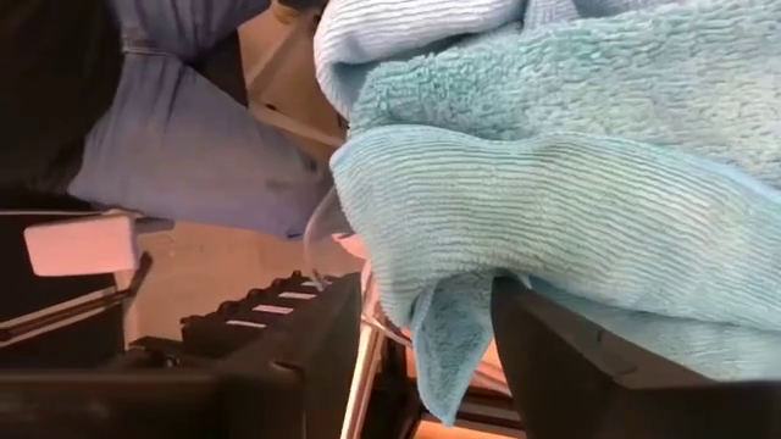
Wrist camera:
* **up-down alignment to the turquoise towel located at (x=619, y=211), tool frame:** 2 cm up
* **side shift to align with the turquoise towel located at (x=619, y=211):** 5 cm right
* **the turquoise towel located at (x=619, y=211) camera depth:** 10 cm
